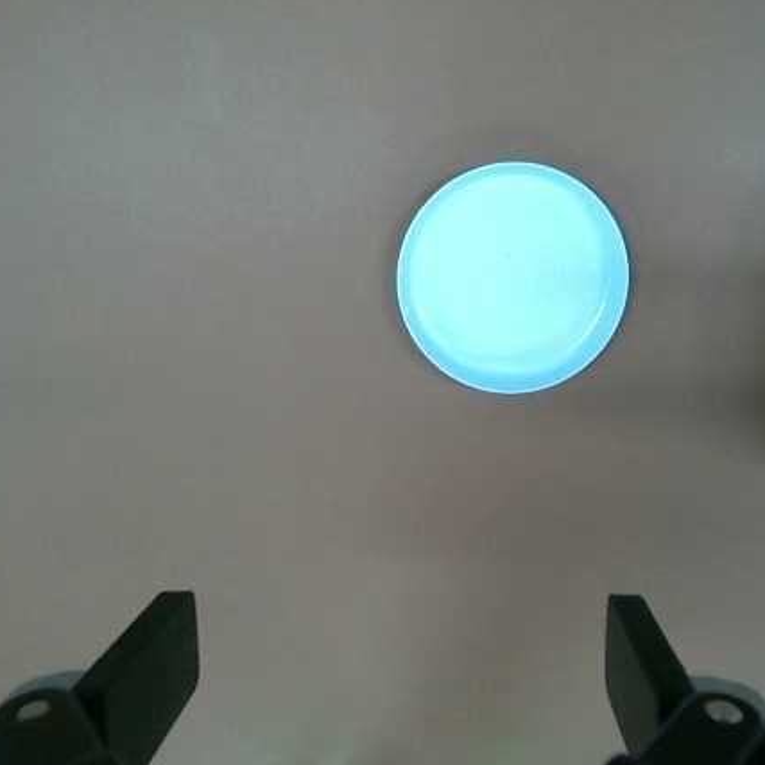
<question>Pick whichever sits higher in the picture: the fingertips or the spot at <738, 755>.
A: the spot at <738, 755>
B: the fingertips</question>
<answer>B: the fingertips</answer>
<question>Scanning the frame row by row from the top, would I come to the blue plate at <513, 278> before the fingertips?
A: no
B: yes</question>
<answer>B: yes</answer>
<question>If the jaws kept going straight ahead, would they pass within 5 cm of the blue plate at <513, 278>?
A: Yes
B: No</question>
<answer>B: No</answer>
